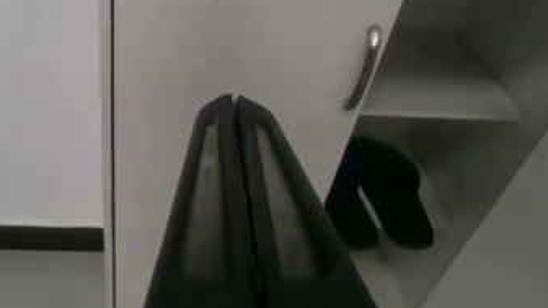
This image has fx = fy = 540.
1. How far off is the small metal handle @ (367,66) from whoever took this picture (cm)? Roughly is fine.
43 cm
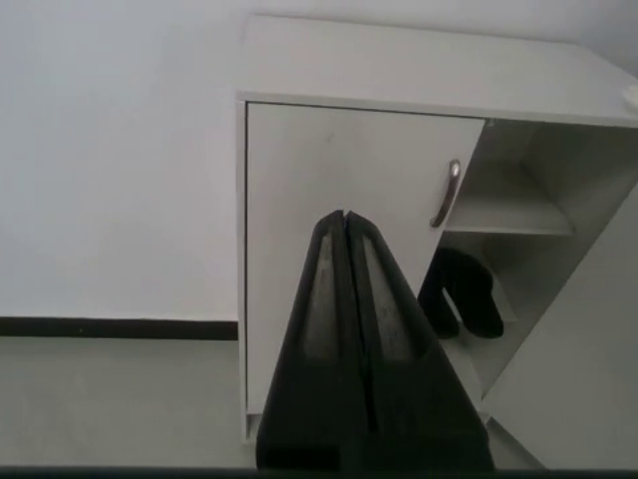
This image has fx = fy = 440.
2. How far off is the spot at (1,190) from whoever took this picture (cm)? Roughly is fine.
69 cm
